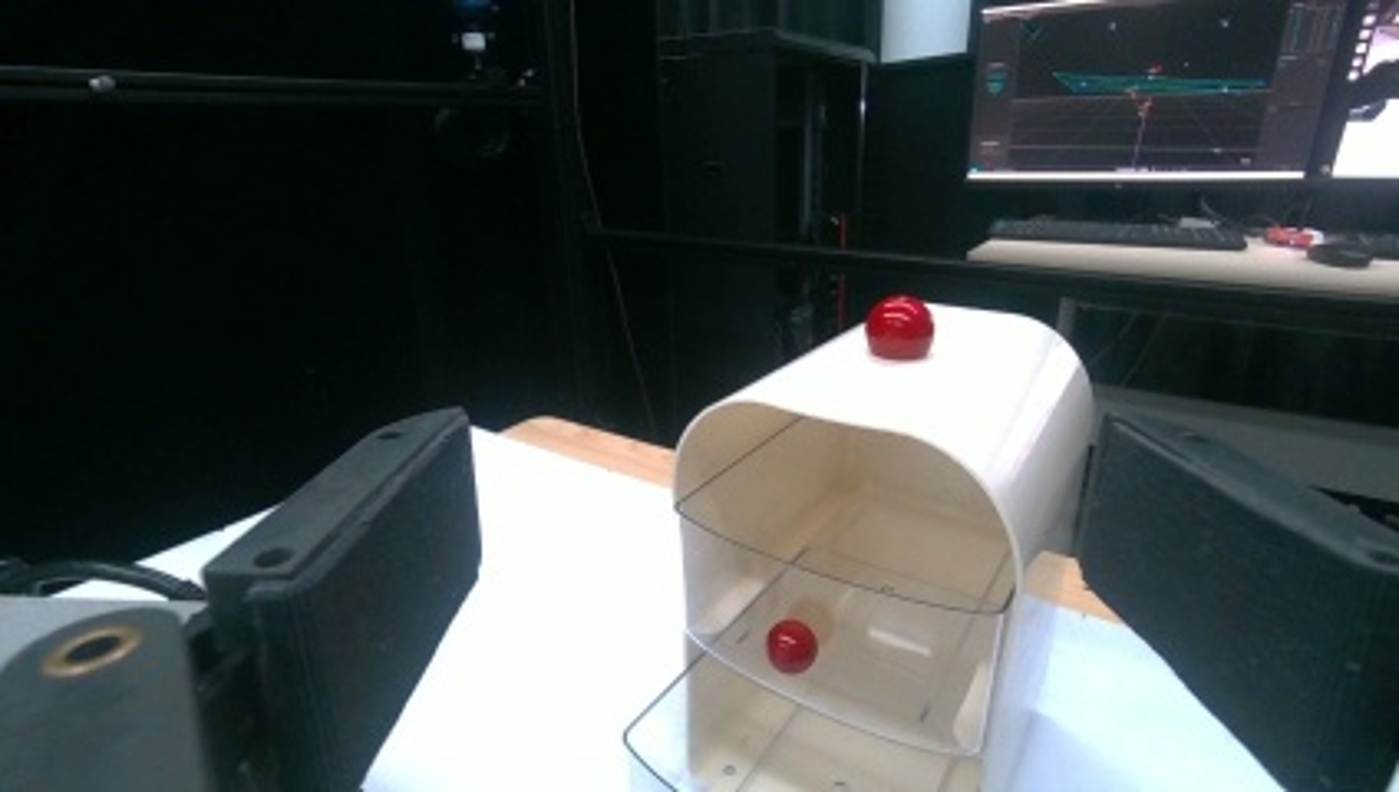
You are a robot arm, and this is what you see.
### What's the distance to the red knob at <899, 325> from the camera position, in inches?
10.6 inches or so.

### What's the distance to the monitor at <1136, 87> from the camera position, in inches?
54.0 inches or so.

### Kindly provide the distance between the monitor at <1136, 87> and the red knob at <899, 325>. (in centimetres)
Roughly 145.6 centimetres.

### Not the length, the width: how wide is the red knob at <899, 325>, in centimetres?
It's about 2.5 centimetres across.

